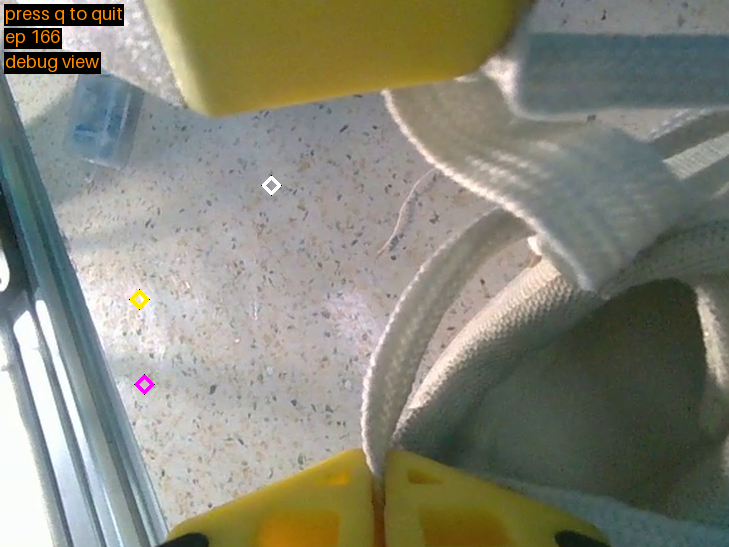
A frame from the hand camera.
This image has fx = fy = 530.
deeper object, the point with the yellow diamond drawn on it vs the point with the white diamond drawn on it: The point with the yellow diamond drawn on it
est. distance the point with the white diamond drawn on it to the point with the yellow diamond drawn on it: 10.4 cm
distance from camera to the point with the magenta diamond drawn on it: 27.2 cm
